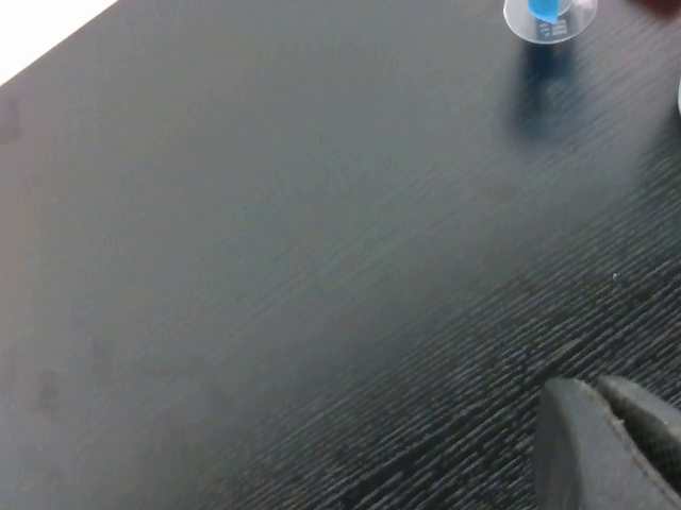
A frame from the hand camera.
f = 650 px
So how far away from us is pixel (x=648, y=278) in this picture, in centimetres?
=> approximately 32.7 cm
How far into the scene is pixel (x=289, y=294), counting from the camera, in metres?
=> approximately 0.391 m
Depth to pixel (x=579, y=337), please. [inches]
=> approximately 13.0 in
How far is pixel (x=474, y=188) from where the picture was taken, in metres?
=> approximately 0.377 m
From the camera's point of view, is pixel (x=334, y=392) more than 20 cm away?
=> yes
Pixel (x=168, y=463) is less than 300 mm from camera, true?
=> no
